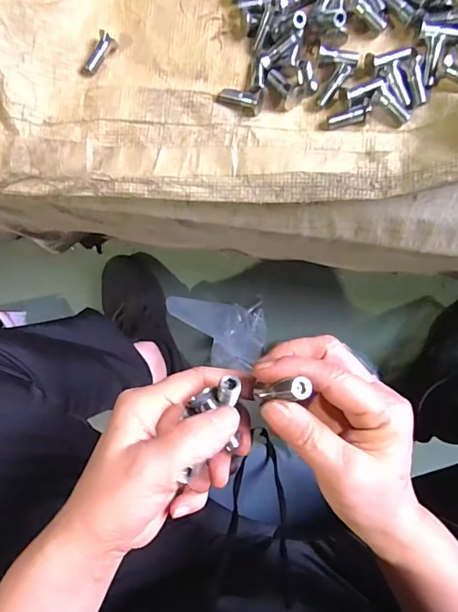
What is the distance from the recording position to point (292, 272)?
2.289 feet

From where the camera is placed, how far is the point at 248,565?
35.9cm

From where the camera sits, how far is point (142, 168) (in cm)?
38.9

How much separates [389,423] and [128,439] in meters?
0.13

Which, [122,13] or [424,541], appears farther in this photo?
[122,13]

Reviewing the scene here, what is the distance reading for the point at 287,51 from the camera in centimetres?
38.6

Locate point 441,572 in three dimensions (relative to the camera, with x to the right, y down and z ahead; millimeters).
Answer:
(115, 144, 233)

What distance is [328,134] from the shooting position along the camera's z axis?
1.256ft

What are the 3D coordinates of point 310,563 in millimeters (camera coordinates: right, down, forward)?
(71, 223, 376)

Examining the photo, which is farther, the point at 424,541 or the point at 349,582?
the point at 349,582

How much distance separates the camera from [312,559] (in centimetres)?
38.0

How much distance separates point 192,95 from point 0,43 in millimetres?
168

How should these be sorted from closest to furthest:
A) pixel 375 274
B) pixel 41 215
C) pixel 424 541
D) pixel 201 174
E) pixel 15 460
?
pixel 424 541, pixel 15 460, pixel 201 174, pixel 41 215, pixel 375 274

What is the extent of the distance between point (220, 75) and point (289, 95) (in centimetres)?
6.8

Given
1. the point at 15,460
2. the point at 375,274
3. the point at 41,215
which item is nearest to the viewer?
the point at 15,460

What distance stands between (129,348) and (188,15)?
359 mm

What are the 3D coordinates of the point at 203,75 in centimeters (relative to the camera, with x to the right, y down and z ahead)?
(-2.3, -20.4, 40.5)

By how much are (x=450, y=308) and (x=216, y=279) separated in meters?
0.36

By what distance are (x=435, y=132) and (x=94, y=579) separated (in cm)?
39.1

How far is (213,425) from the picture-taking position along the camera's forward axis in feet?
0.73

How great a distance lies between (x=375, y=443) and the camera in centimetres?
22.5

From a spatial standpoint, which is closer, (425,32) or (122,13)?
(425,32)

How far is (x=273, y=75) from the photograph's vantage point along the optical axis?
1.294ft
